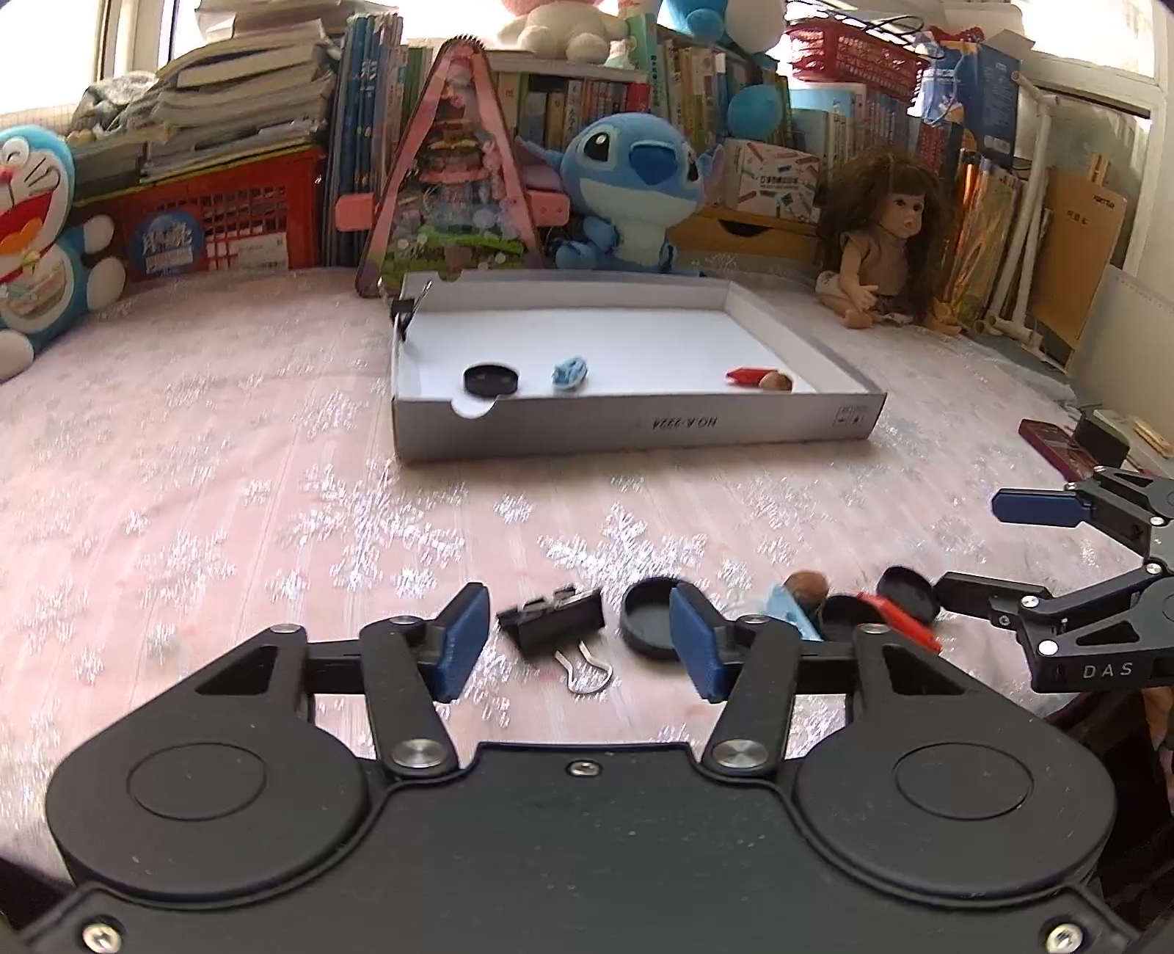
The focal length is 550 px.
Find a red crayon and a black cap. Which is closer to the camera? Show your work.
Red crayon: pixel (749, 375), depth ≈ 37.2 cm
Black cap: pixel (490, 380), depth ≈ 32.8 cm
Comparison: 32.8 < 37.2
Answer: black cap
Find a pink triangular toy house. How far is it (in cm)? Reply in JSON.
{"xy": [456, 184], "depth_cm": 45.5}
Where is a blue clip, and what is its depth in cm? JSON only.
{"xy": [569, 371], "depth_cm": 33.0}
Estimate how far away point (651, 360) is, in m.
0.392
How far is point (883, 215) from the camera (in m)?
0.549
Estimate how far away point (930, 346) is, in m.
0.550
